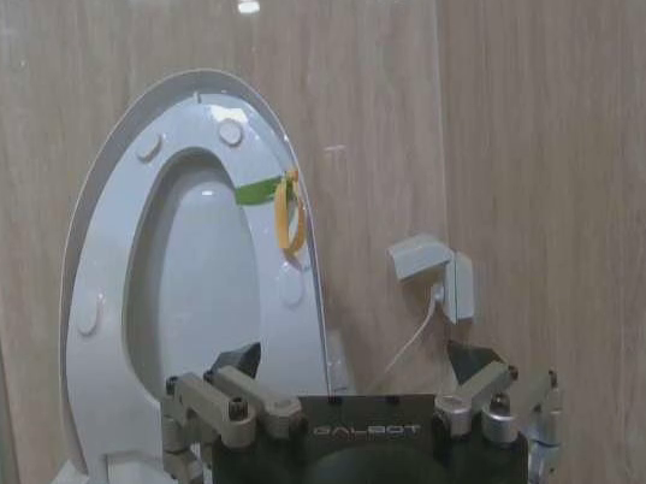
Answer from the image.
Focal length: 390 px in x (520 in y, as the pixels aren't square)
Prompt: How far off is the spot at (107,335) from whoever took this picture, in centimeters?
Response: That's 60.4 centimeters.

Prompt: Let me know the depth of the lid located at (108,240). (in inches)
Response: 24.9 inches or so.

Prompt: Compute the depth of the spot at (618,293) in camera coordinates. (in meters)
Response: 0.382 meters.

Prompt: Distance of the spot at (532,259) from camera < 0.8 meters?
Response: yes

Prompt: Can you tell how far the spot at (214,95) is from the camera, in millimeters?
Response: I'd estimate 683 millimeters.

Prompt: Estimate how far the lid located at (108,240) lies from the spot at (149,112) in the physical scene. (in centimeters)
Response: About 17.9 centimeters.

